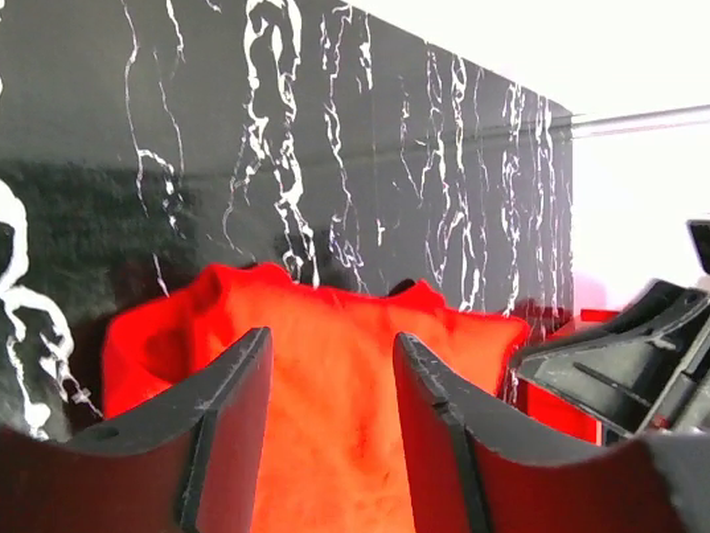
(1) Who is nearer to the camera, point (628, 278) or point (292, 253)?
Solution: Point (292, 253)
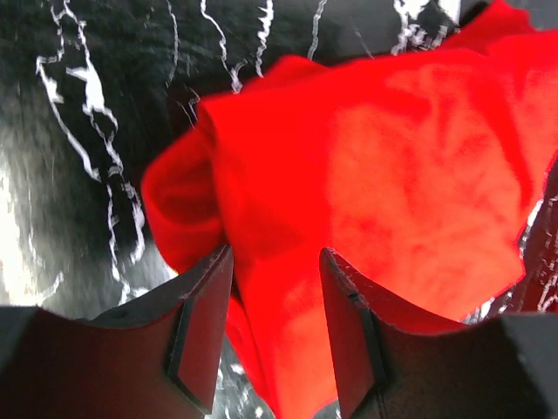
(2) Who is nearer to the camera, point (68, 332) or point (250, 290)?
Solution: Point (68, 332)
